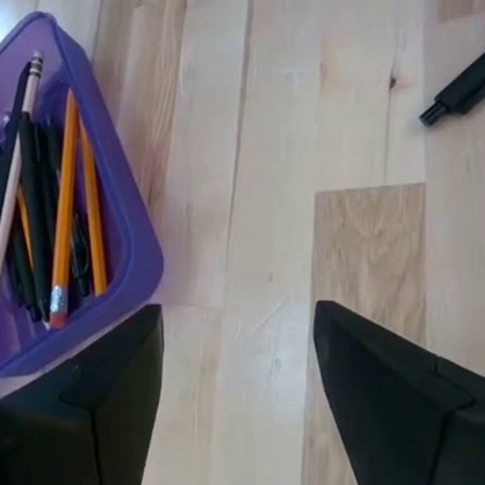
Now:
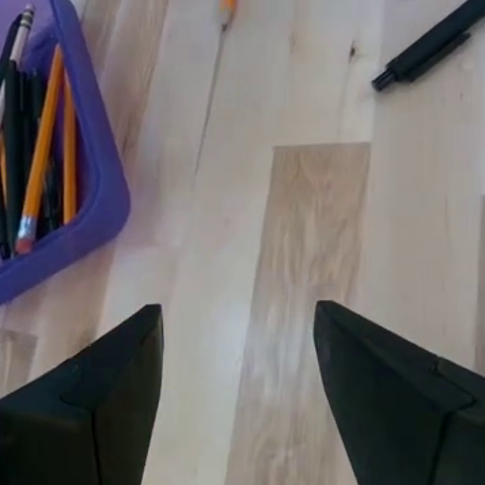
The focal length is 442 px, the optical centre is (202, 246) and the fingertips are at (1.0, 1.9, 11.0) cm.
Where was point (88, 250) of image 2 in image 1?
[123, 313]
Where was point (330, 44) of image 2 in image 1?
[366, 75]
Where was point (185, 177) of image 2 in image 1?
[219, 229]
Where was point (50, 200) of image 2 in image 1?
[78, 258]
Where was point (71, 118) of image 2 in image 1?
[91, 169]
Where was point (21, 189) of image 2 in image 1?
[47, 250]
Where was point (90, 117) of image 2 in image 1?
[113, 174]
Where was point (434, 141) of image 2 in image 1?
out of view
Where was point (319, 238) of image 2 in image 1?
[376, 293]
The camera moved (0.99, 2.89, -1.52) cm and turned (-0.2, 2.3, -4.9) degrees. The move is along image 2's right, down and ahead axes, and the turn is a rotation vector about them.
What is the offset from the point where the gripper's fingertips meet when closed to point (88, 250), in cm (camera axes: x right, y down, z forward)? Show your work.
Same point in image 1: (123, 313)
Lens distortion: small
Corrected for the turn = (123, 313) rotated by (0.2, -2.3, 4.9) degrees = (99, 304)
Disparity in y = 304 - 250 = 54 px
Pixels from centre = 304 - 246 = 58 px
Depth = (focal length * move down - pixels from centre * move ahead) / disparity = (442 * 2.89 - 58 * (-1.52)) / 54 = (1277.38 - (-88.16)) / 54 = 1365.54 / 54 = 25.3 cm
Right of the camera = (x - centre x) * depth / focal length = (88 - 202) * 25.3 / 442 = -6.5 cm
Down from the camera = (y - centre y) * depth / focal length = (250 - 246) * 25.3 / 442 = 0.2 cm
From the fingertips = (right, down, depth) - fingertips = (-6.5, 0.2, 25.3) - (1.0, 1.9, 11.0) = (-7.5, -1.7, 14.3) cm
Between the fingers? no
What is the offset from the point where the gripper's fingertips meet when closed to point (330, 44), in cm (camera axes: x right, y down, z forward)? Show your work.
Same point in image 1: (366, 75)
Lens distortion: small
Corrected for the turn = (366, 75) rotated by (0.2, -2.3, 4.9) degrees = (360, 89)
Disparity in y = 89 - 44 = 45 px
Pixels from centre = 89 - 246 = -157 px
Depth = (focal length * move down - pixels from centre * move ahead) / disparity = (442 * 2.89 - (-157) * (-1.52)) / 45 = (1277.38 - 238.64) / 45 = 1038.74 / 45 = 23.1 cm
Right of the camera: about 6.8 cm
Down from the camera: about -10.7 cm
From the fingertips = (right, down, depth) - fingertips = (6.8, -10.7, 23.1) - (1.0, 1.9, 11.0) = (5.8, -12.6, 12.1) cm
Between the fingers? no
